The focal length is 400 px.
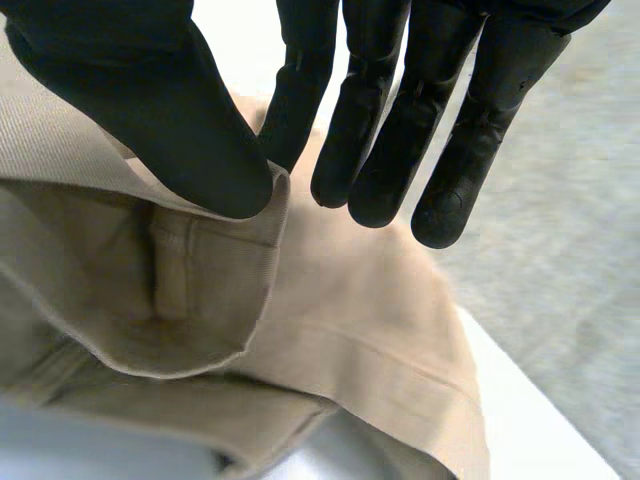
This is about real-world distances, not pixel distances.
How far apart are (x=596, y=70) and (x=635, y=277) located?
0.324m

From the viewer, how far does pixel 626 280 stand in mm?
538

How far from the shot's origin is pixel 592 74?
61.1cm

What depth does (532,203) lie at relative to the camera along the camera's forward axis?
0.638 m

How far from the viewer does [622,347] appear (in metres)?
0.527

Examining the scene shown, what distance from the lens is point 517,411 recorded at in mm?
500

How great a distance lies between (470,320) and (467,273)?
0.084 meters

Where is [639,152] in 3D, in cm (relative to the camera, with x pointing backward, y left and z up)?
(-55.4, -45.9, 12.0)

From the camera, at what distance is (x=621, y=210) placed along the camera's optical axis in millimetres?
556

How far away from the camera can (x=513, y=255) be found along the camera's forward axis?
644 mm

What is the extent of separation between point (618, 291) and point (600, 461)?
0.224 meters

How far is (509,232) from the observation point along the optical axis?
0.654 m

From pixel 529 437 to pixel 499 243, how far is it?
12.07 inches

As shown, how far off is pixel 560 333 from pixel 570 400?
93mm

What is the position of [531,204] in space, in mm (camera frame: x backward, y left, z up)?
(-639, -351, 53)

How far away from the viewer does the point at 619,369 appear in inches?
20.69

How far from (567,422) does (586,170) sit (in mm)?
369

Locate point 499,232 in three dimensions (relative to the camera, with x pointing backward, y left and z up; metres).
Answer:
(-0.665, -0.310, 0.007)
